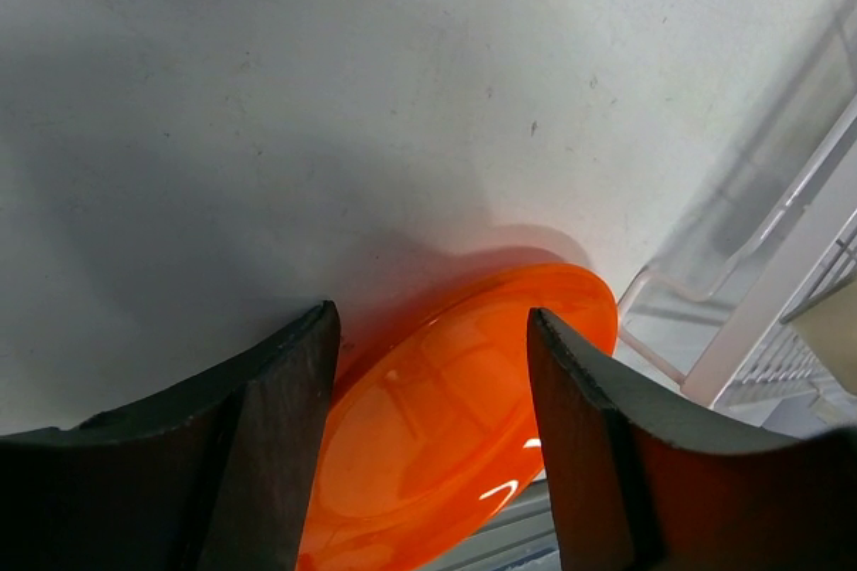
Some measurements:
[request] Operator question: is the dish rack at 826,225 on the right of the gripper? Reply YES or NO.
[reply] YES.
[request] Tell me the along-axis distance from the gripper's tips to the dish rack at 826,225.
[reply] 5.7 centimetres.
